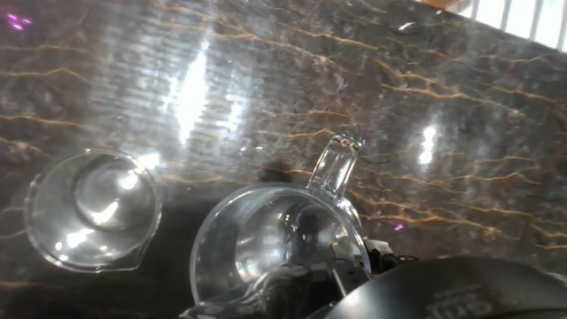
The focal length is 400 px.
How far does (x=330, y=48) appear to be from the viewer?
0.431m

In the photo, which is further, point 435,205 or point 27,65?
point 435,205

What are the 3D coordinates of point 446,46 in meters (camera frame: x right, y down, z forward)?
(0.182, -0.134, 0.468)

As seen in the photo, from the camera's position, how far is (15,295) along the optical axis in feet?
1.178

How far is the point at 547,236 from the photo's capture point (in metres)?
0.522

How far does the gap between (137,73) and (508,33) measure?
1.410 ft

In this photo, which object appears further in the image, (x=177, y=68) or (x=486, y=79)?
(x=486, y=79)

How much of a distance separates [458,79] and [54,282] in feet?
1.559

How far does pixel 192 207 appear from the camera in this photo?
399mm

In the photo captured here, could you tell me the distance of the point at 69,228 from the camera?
326 mm

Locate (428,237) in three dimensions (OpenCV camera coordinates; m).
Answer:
(0.164, 0.088, 0.475)

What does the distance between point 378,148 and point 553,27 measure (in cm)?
28.8

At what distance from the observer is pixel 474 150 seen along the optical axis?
48.6 centimetres

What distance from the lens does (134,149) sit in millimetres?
382

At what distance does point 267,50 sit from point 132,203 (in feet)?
0.661

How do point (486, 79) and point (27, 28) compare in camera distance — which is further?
point (486, 79)

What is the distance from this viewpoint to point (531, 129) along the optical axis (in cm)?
50.7

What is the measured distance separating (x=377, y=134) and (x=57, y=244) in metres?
0.324

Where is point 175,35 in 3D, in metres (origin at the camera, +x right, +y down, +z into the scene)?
(-0.110, -0.123, 0.389)

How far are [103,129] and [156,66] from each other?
7.7 cm

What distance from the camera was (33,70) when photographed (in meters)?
0.358
